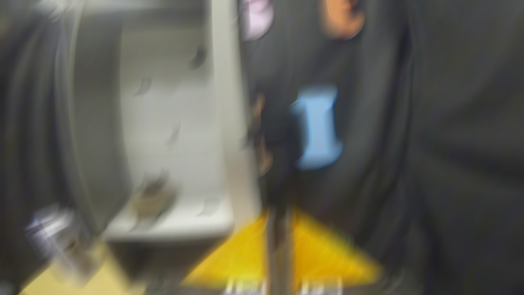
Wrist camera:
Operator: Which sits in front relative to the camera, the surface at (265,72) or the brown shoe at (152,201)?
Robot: The brown shoe at (152,201).
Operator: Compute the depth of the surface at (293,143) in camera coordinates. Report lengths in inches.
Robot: 37.1 inches.
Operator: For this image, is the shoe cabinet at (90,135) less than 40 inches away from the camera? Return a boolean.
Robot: True
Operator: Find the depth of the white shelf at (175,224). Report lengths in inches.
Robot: 20.0 inches.
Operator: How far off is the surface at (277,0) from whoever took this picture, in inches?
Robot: 33.3 inches.
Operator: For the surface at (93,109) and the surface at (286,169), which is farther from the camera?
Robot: The surface at (286,169).
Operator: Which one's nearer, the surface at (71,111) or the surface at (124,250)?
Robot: The surface at (71,111).
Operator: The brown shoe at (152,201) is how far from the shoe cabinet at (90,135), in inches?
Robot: 8.3 inches.
